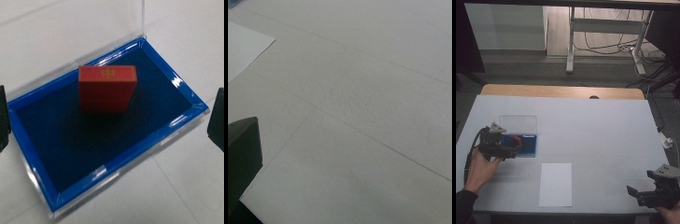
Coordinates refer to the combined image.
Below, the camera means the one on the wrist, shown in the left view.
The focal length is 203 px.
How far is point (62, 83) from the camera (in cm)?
15.8
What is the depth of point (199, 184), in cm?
14.4
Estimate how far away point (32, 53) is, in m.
0.189
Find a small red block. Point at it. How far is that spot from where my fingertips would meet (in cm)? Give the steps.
Where the fingertips would meet: pixel (104, 103), depth ≈ 10.8 cm
Small red block: pixel (107, 88), depth ≈ 12.3 cm
Ahead = object depth - fingertip depth = 12.3 - 10.8 = 1.5 cm
Right of the fingertips ≈ 0.3 cm
Down from the fingertips ≈ -1.0 cm
Distance = sqrt(ahead^2 + right^2 + down^2) = sqrt(1.5^2 + 0.3^2 + (-1.0)^2) = 1.8 cm
